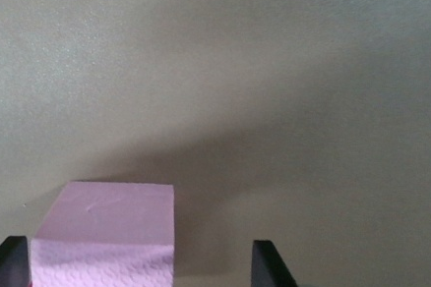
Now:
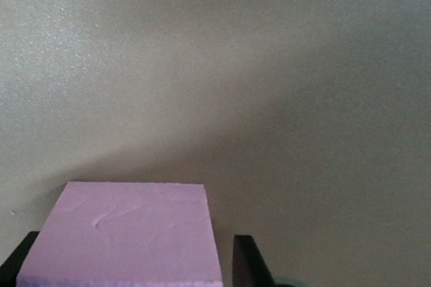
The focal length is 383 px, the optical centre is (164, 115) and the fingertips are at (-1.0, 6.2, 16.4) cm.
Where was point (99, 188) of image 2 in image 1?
[93, 186]
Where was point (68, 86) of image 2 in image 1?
[71, 108]
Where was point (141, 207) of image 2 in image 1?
[122, 199]
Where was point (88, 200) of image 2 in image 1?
[83, 194]
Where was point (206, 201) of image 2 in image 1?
[172, 196]
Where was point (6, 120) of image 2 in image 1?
[22, 132]
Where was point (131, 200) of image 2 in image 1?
[116, 195]
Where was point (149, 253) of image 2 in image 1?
[125, 228]
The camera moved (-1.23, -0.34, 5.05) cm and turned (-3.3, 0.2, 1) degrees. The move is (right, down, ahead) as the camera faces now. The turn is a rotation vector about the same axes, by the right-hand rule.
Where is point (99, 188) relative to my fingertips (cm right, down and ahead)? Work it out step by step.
Match in image 1: (93, 186)
Lens distortion: small
Corrected for the turn = (93, 186) rotated by (3.3, -0.2, -1) degrees = (93, 165)
Parallax in y = 165 - 188 = -23 px
Pixels from centre = 165 - 115 = 50 px
Depth = (focal length * move down - pixels from centre * move ahead) / parallax = (383 * (-0.34) - 50 * 5.05) / (-23) = (-130.22 - 252.5) / (-23) = -382.72 / (-23) = 16.6 cm
Right of the camera = (x - centre x) * depth / focal length = (99 - 164) * 16.6 / 383 = -2.8 cm
Down from the camera = (y - centre y) * depth / focal length = (188 - 115) * 16.6 / 383 = 3.2 cm
Offset = (right, down, depth) - fingertips = (-2.8, 3.2, 16.6) - (-1.0, 6.2, 16.4) = (-1.8, -3.0, 0.2) cm
If I closed now, would that point be between the fingertips? no
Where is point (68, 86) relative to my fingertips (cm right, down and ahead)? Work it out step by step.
Match in image 1: (71, 108)
Lens distortion: small
Corrected for the turn = (71, 108) rotated by (3.3, -0.2, -1) degrees = (69, 88)
Parallax in y = 88 - 86 = 2 px, too small to triangulate
Depth ≈ 15.8 cm
Right of the camera = (x - centre x) * depth / focal length = (68 - 164) * 15.8 / 383 = -4.0 cm
Down from the camera = (y - centre y) * depth / focal length = (86 - 115) * 15.8 / 383 = -1.2 cm
Offset = (right, down, depth) - fingertips = (-4.0, -1.2, 15.8) - (-1.0, 6.2, 16.4) = (-3.0, -7.4, -0.6) cm
If I closed now, would that point be between the fingertips? no
